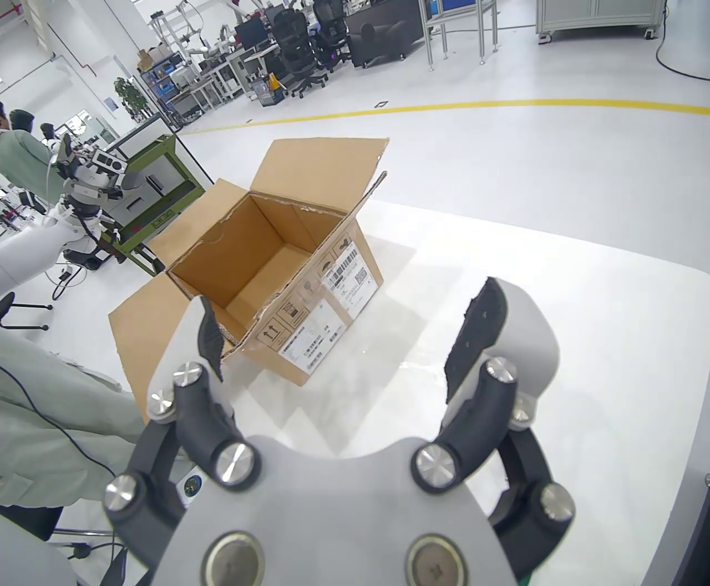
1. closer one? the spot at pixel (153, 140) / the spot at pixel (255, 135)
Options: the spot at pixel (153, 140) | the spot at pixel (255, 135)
the spot at pixel (153, 140)
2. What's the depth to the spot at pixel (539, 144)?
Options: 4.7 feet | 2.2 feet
4.7 feet
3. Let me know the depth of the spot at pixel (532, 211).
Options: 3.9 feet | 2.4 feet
3.9 feet
